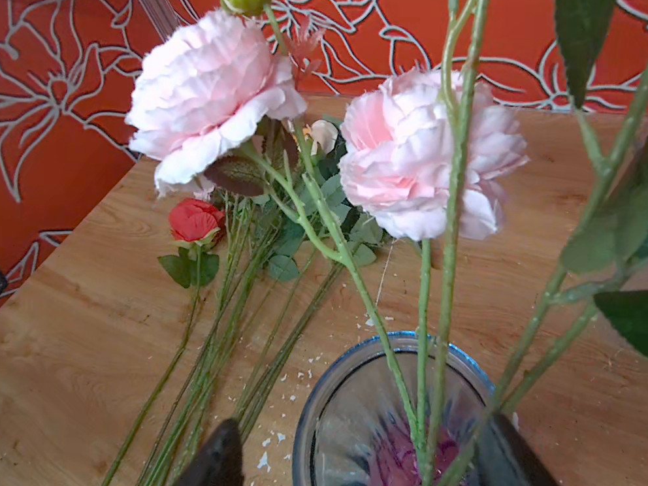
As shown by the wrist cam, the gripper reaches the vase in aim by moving down.
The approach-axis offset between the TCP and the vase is 7.8 centimeters.
